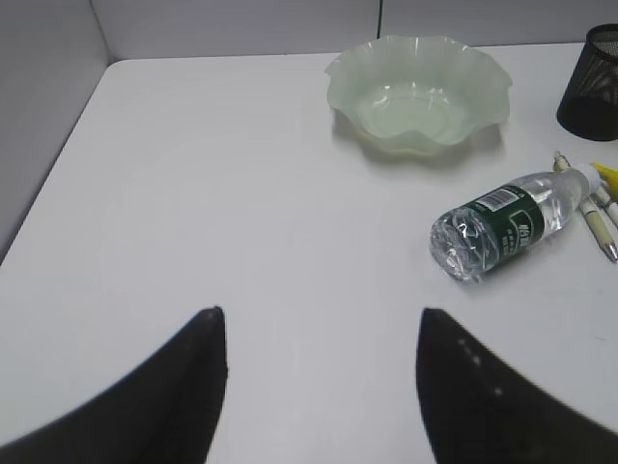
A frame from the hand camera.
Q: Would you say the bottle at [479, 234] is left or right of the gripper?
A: right
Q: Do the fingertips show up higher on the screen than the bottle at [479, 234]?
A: no
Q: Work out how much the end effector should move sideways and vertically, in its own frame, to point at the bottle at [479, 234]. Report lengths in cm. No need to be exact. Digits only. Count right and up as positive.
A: 13, -8
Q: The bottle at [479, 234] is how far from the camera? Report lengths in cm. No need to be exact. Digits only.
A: 39
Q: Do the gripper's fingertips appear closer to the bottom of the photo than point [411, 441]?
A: no
